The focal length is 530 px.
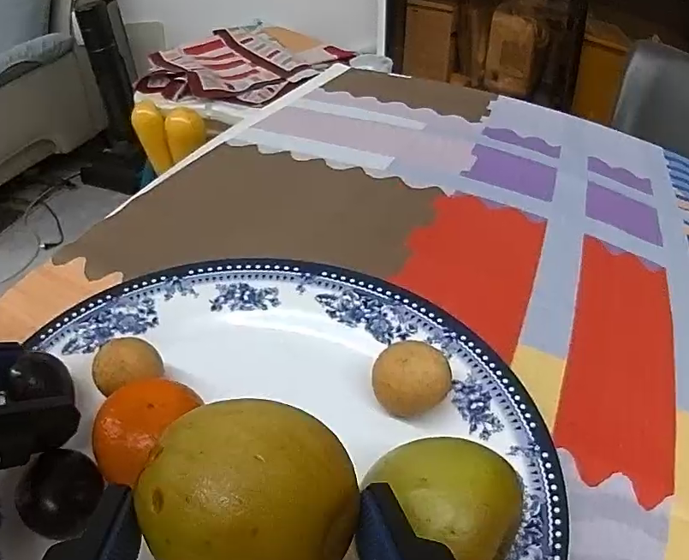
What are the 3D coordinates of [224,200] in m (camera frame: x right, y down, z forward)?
(-0.071, -0.049, 0.312)

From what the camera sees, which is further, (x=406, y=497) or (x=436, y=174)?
(x=436, y=174)

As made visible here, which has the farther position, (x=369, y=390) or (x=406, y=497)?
(x=369, y=390)

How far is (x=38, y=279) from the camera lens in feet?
0.790

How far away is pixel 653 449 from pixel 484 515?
0.121 metres

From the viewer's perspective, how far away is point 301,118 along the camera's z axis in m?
0.425

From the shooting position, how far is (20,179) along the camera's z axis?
5.987 ft

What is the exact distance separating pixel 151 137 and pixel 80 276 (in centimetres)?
97.8

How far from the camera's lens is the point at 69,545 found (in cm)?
7.6

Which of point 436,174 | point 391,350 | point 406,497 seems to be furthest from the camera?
point 436,174

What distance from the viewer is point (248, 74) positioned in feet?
4.044

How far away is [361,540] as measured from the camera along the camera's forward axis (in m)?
0.102

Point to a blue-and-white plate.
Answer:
(325, 363)

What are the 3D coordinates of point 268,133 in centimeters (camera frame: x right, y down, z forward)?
(-5.6, -11.5, 39.8)

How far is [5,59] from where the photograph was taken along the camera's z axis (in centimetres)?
136.0

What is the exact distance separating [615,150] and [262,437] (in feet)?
1.548

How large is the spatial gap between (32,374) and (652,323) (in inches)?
11.31

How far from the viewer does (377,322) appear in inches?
8.60

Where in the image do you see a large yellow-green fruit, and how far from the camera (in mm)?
[248, 499], 85 mm
